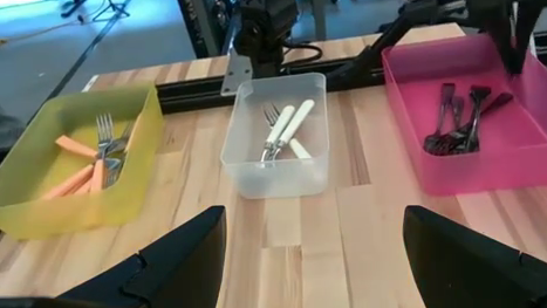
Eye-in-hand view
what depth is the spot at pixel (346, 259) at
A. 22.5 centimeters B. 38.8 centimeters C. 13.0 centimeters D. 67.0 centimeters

B

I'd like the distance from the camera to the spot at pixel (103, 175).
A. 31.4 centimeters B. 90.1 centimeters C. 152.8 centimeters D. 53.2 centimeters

D

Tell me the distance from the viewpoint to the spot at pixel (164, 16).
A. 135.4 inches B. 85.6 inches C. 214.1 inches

A

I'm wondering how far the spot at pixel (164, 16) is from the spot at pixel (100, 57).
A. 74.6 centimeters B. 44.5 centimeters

A

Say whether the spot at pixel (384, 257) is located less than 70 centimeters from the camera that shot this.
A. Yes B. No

A

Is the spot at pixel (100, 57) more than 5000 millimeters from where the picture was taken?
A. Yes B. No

B

